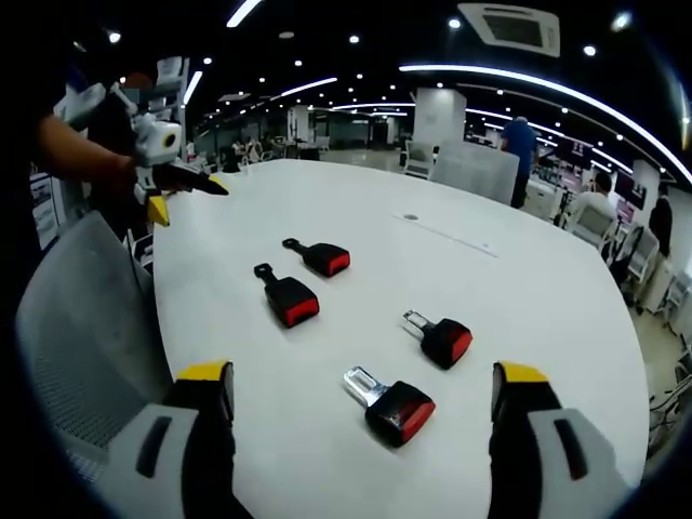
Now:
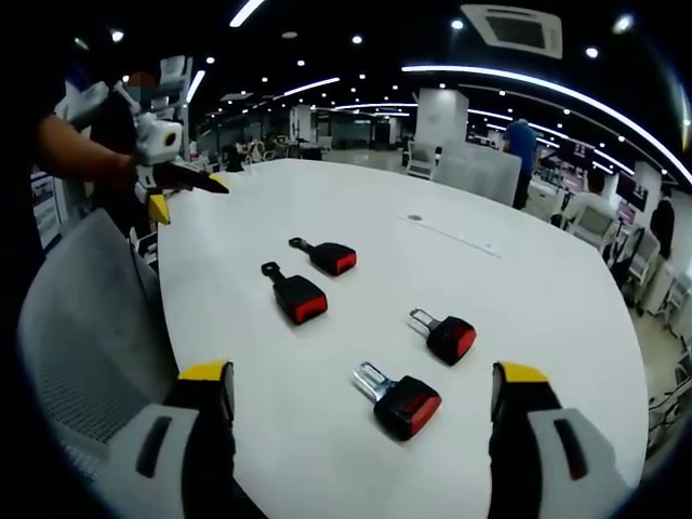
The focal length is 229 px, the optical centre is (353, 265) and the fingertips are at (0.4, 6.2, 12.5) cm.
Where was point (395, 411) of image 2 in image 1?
[386, 417]
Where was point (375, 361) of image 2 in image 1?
[367, 366]
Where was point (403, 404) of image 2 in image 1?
[395, 410]
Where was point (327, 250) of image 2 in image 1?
[320, 251]
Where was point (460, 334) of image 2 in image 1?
[455, 337]
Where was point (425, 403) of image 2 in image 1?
[418, 410]
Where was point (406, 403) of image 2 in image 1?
[398, 409]
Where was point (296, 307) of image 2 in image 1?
[288, 310]
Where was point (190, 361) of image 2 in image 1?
[189, 362]
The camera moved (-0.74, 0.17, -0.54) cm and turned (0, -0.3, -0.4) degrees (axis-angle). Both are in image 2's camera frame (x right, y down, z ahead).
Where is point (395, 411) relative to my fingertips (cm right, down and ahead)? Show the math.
Same point in image 1: (386, 417)
Lens distortion: too large to triangulate
Estimated depth ≈ 15.5 cm
Right of the camera ≈ 3.3 cm
Down from the camera ≈ 11.8 cm
From the fingertips = (right, down, depth) - fingertips = (3.3, 11.8, 15.5) - (0.4, 6.2, 12.5) = (2.9, 5.6, 3.0) cm
If I closed now, would that point be between the fingertips? no
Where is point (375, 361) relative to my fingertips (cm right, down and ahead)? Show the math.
Same point in image 1: (367, 366)
Lens distortion: small
Without the rotation = (367, 366) rotated by (0, 0.3, 0.4) degrees = (367, 366)
Parallax in x = 367 - 375 = -8 px, too small to triangulate
Estimated depth ≈ 22.6 cm
Right of the camera ≈ 2.3 cm
Down from the camera ≈ 10.2 cm
From the fingertips = (right, down, depth) - fingertips = (2.3, 10.2, 22.6) - (0.4, 6.2, 12.5) = (1.9, 4.0, 10.1) cm
If I closed now, would that point be between the fingertips? no
